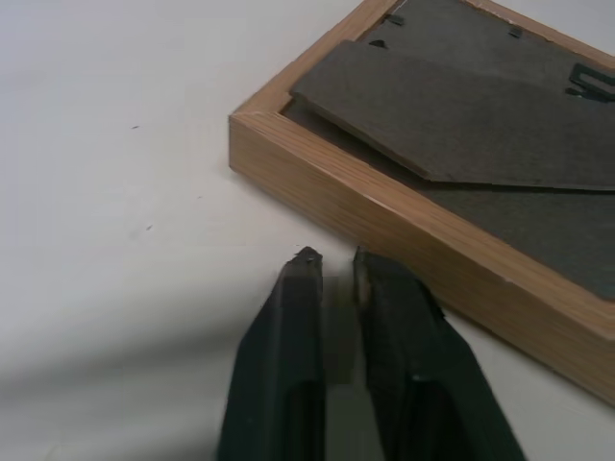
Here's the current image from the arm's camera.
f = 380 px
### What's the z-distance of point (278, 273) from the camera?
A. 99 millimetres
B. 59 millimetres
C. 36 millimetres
A.

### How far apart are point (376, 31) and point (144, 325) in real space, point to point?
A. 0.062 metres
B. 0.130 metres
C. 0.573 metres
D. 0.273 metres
B.

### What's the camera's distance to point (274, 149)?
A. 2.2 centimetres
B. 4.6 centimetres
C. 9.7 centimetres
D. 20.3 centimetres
C.

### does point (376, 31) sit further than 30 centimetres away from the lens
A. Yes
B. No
B.

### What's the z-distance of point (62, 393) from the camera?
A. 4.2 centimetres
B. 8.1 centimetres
B.

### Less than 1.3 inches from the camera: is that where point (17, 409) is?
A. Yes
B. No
B.

